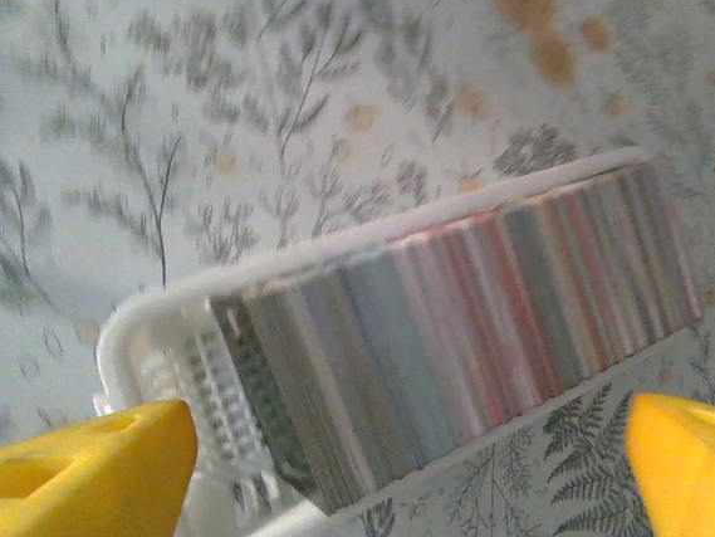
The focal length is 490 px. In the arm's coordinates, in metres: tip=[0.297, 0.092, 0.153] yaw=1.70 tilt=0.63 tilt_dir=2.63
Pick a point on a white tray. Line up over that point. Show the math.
White tray: at (138, 323)
Where the gripper would land: (311, 351)
Gap right in the picture ≈ -0.059 m
Gap up in the picture ≈ 0.007 m
Picture right, in the arm's axes = (cos(yaw), sin(yaw)) = (cos(1.70), sin(1.70)) = (-0.129, 0.992)
Picture up, in the arm's axes = (-sin(yaw), cos(yaw)) = (-0.992, -0.129)
Move = gap right · picture right + gap up · picture up = -0.059 · (-0.129, 0.992) + 0.007 · (-0.992, -0.129) = (0.001, -0.059) m
Target = tip + move = (0.297, 0.092) + (0.001, -0.059) = (0.298, 0.033) m
Length of the move = √(0.001² + (-0.059)²) = 0.059 m
Lined up before the move (within 0.02 m)? 0.059 ≥ 0.02, so no
